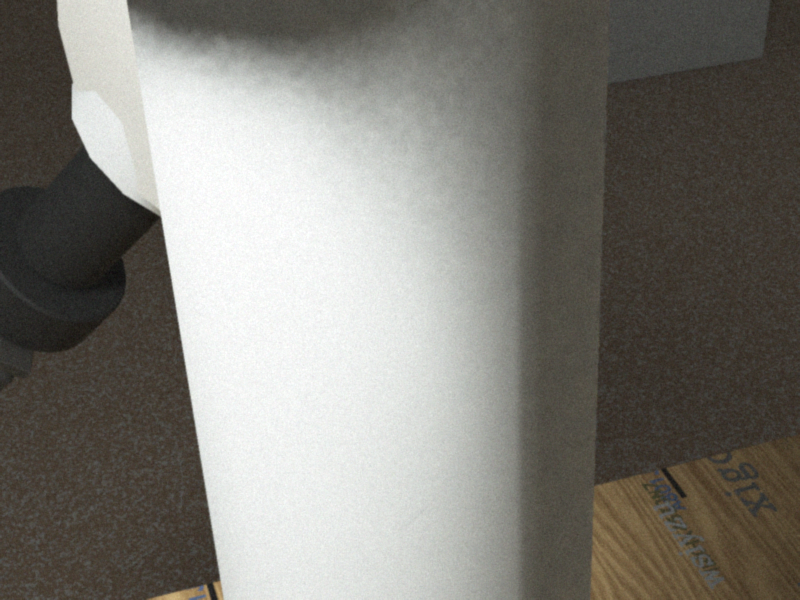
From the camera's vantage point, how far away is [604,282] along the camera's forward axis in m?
2.321

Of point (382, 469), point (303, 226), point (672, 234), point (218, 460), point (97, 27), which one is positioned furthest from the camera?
point (672, 234)

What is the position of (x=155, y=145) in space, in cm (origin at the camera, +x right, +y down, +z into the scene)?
(-4.1, -2.6, 23.0)

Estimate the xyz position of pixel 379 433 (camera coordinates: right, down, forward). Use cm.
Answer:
(-0.3, 2.3, 23.3)

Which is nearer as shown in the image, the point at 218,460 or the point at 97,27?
the point at 218,460

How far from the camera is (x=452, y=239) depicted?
8.47 inches

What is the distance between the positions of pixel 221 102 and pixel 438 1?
37mm

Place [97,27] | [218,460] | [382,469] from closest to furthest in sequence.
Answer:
1. [382,469]
2. [218,460]
3. [97,27]

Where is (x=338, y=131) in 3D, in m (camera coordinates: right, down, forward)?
(-0.009, -0.025, 0.203)

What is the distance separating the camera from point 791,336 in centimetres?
218.5

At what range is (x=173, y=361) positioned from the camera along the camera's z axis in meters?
2.159

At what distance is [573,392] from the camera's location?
25.0 centimetres

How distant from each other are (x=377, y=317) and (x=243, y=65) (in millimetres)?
46

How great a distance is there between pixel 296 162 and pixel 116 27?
28.6 cm

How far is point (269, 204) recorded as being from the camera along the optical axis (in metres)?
0.213

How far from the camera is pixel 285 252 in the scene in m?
0.217

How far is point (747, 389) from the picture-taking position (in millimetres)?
2075

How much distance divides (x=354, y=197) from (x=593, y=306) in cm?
6.5

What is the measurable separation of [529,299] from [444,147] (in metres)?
0.035

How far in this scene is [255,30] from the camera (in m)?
0.197

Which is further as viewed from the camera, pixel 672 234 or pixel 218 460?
pixel 672 234
